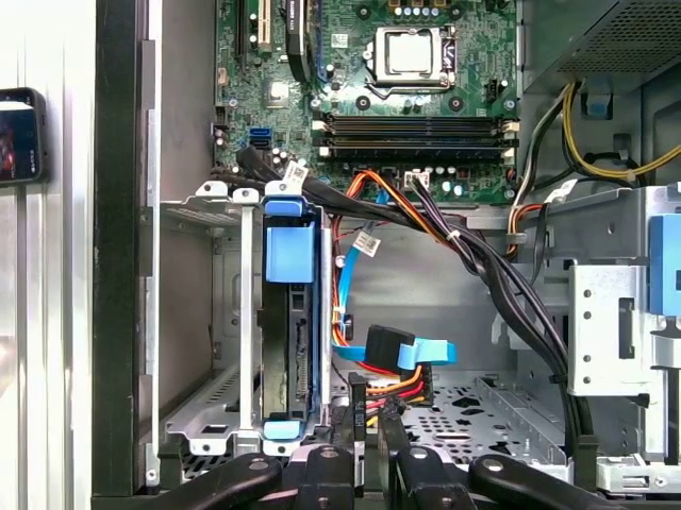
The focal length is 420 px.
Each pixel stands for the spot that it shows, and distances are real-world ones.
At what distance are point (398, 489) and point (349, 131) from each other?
27.6 centimetres

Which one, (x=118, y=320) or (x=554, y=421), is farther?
(x=554, y=421)

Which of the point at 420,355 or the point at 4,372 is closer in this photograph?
the point at 420,355

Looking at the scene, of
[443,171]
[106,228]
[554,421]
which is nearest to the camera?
[106,228]

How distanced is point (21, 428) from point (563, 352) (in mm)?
427

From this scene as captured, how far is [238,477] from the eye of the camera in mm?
101

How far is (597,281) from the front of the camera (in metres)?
0.191

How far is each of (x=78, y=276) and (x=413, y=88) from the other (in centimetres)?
32.1

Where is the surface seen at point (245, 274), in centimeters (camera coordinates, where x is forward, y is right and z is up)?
(20.1, -4.5, -0.7)

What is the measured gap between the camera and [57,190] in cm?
35.8

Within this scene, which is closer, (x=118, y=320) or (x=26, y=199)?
(x=118, y=320)

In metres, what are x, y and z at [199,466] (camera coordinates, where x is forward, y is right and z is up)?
(0.197, -0.067, -0.098)

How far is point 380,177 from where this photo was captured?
298 mm

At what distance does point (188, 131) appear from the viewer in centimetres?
28.0

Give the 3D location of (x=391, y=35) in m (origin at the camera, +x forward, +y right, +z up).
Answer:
(0.333, 0.040, 0.179)

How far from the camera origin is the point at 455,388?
34.0 cm

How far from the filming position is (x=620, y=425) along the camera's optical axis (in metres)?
0.208

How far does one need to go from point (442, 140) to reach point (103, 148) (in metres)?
0.242

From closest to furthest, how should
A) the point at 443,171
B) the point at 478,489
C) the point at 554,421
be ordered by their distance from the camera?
the point at 478,489
the point at 554,421
the point at 443,171

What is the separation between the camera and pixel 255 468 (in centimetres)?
10.8

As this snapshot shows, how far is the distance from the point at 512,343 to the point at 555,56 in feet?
0.668

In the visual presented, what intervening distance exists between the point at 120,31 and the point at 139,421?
0.567ft

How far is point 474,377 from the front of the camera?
13.83 inches
